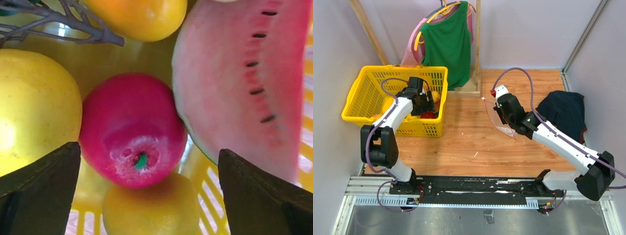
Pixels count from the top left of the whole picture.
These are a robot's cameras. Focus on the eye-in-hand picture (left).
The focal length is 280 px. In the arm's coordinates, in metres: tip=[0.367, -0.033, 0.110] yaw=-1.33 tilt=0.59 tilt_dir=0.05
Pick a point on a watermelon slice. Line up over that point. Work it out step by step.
Watermelon slice: pixel (246, 70)
Going straight down, the gripper lands at: (143, 133)
Error right in the image ≈ 0.055 m
Error up in the image ≈ 0.041 m
Image right, in the arm's axes = (cos(yaw), sin(yaw)) = (cos(-1.33), sin(-1.33)) = (0.238, -0.971)
Image up, in the arm's axes = (-sin(yaw), cos(yaw)) = (0.971, 0.238)
Move = error right × image right + error up × image up = 0.055 × (0.238, -0.971) + 0.041 × (0.971, 0.238) = (0.053, -0.044) m
Goal = tip + move = (0.367, -0.033) + (0.053, -0.044) = (0.420, -0.077) m
Length of the move = √(0.053² + (-0.044)²) = 0.069 m
Already lined up (within 0.02 m)? 0.069 ≥ 0.02, so no
